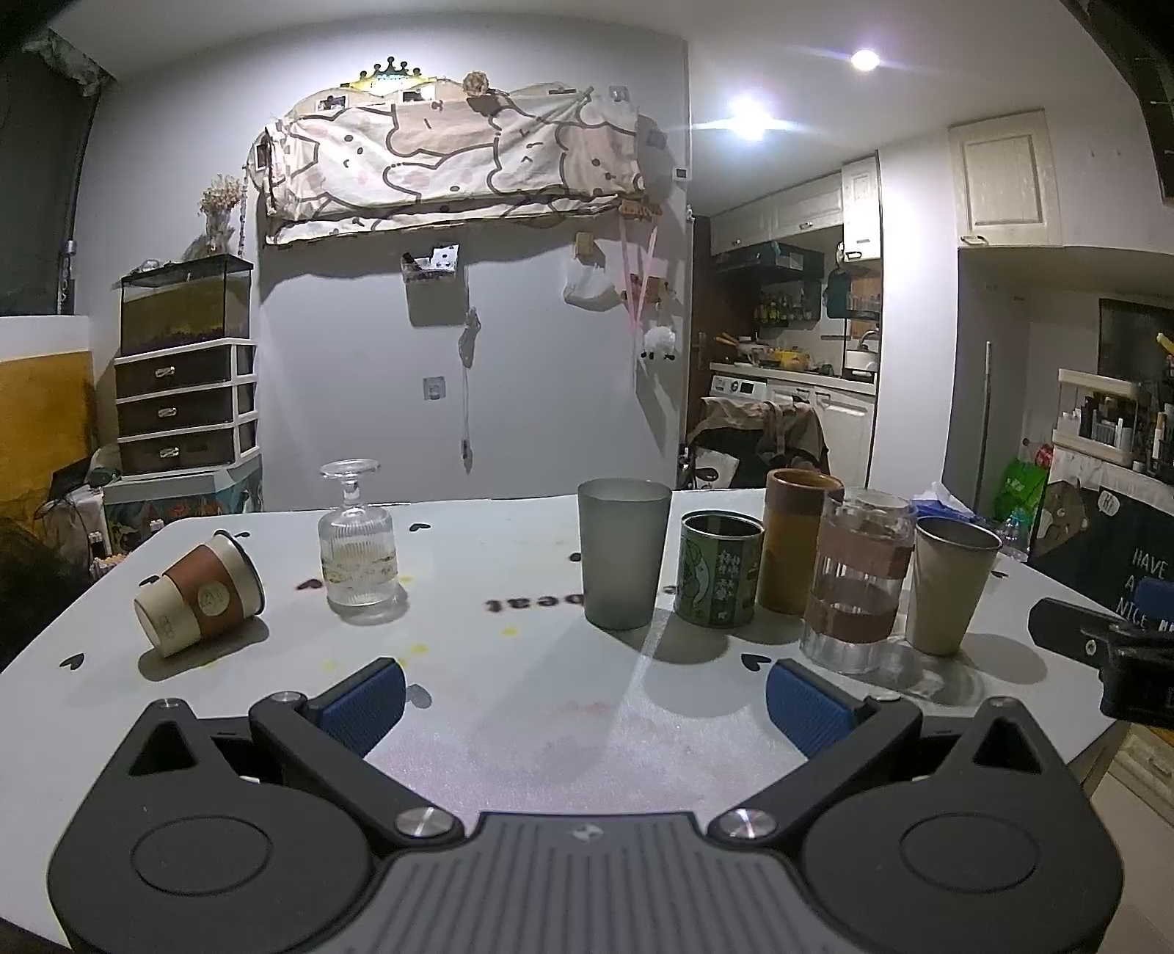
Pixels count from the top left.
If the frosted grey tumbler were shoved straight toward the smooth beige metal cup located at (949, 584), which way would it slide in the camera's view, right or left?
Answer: right
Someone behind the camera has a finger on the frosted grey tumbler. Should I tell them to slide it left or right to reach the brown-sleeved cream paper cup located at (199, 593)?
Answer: left
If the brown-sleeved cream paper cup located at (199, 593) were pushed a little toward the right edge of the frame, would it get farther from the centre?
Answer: no
